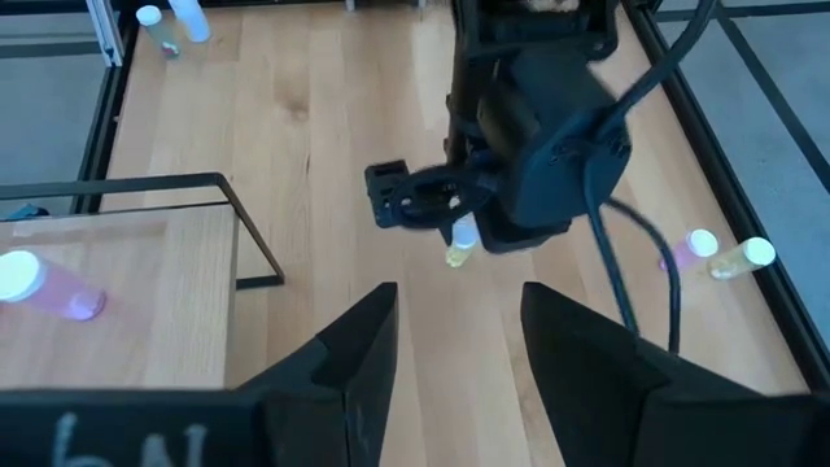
**Switching sharp focus from the yellow bottle at (459, 248) to the small bottle at (39, 283), should the focus distance move nearer or farther?**
Nearer

**When the wrist drifts left in the image from above the yellow bottle at (459, 248), is it going away from or toward the small bottle at (39, 283)?**
Toward

**In the camera image, is it false that the yellow bottle at (459, 248) isn't on the small bottle at (39, 283)'s right?**
Yes

**If an editor dragged the two together until they overlapped, respecting occlusion by depth, which of the yellow bottle at (459, 248) or the small bottle at (39, 283) would get covered?**
The yellow bottle

